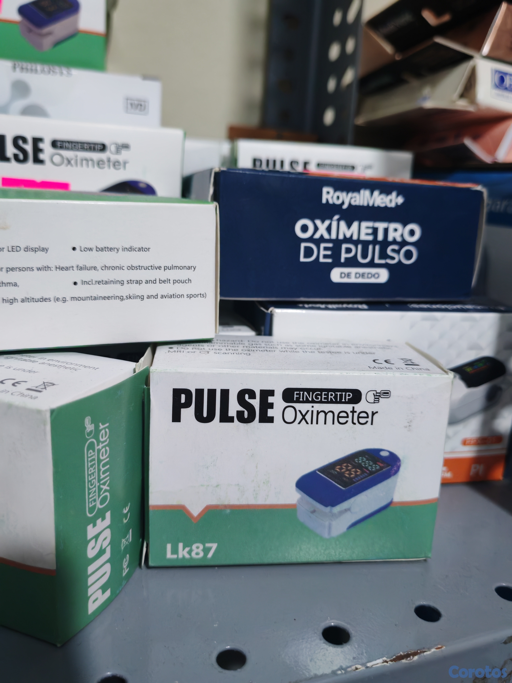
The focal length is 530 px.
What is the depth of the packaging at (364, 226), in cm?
23.3
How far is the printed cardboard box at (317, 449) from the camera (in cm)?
18.3
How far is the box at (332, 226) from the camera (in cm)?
23.3
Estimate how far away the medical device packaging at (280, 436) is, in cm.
18.3
